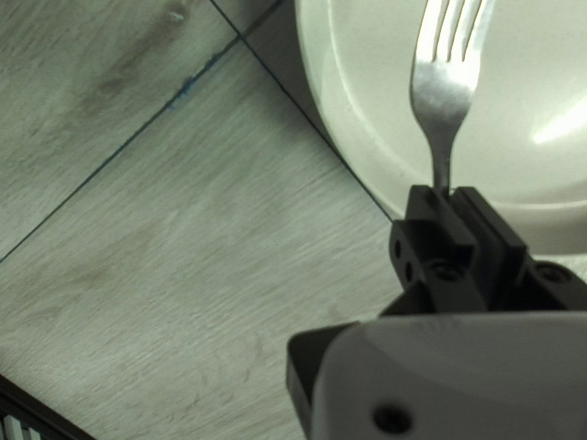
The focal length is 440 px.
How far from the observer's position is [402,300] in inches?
4.47

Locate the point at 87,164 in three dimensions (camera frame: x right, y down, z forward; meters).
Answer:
(-0.112, -0.030, 0.232)

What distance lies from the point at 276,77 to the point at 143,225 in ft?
0.375

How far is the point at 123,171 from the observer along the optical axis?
0.235 meters

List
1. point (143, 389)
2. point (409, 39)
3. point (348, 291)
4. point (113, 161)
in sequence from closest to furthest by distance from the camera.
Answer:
point (409, 39)
point (113, 161)
point (348, 291)
point (143, 389)

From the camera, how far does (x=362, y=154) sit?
212mm

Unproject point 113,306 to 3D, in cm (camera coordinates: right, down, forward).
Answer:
(-11.8, 5.7, 28.3)

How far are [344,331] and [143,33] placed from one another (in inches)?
7.00

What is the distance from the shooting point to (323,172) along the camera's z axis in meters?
0.235

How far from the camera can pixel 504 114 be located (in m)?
0.217

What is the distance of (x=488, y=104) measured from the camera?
8.45 inches

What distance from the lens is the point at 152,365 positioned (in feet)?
1.017

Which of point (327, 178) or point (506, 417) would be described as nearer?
point (506, 417)

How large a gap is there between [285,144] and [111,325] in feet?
0.573

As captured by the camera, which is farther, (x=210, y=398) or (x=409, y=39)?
(x=210, y=398)

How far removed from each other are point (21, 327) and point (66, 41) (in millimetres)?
201

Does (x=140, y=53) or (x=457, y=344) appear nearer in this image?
(x=457, y=344)

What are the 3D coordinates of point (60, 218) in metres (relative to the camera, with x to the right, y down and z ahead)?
(-0.136, -0.001, 0.249)

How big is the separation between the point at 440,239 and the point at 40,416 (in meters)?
0.340

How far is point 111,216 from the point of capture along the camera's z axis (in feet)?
0.817

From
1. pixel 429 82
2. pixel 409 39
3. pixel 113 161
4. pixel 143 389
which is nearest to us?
pixel 429 82

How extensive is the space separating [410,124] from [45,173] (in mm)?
196

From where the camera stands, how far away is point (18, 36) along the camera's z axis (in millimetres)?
199
